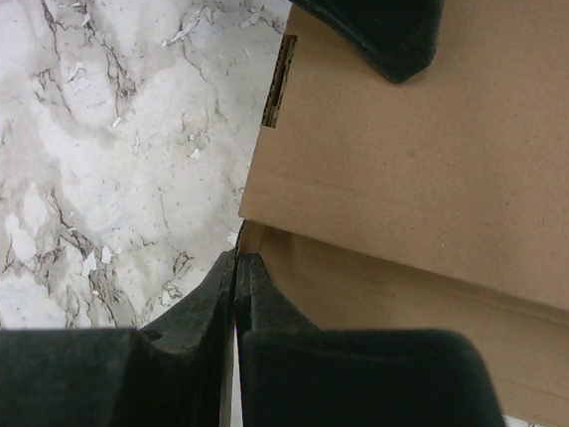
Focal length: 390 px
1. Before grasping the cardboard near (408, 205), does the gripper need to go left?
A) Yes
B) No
B
